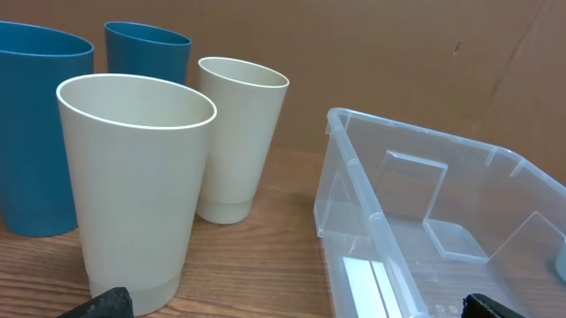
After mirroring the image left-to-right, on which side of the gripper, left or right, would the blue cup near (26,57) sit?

right

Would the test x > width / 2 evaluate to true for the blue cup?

no

